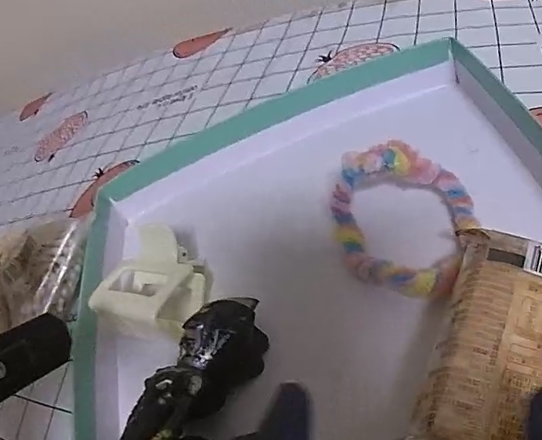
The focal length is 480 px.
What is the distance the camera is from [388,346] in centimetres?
17.5

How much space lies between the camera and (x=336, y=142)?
0.877ft

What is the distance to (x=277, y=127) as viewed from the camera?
279 millimetres

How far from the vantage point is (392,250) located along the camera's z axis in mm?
203

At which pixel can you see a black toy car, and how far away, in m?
(154, 434), 0.150 m

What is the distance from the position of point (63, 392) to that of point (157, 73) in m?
0.32

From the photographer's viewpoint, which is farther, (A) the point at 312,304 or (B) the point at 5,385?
(A) the point at 312,304

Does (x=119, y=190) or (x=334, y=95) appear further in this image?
(x=119, y=190)

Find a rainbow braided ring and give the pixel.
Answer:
(396, 216)

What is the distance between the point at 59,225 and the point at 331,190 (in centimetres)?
16.8

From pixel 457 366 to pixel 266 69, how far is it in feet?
0.96

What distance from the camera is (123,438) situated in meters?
0.16

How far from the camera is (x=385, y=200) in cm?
22.3

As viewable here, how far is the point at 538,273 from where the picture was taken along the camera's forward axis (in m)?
0.14

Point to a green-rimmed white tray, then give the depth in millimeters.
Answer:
[326,341], 188 millimeters

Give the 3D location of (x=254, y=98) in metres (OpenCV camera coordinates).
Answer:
(-0.014, -0.087, 0.344)

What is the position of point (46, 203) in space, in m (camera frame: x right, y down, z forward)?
(-0.199, -0.018, 0.391)

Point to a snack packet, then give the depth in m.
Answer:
(506, 356), 0.127 m

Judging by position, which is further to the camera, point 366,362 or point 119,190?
point 119,190

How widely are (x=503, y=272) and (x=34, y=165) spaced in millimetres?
464

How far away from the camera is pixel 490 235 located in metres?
0.16
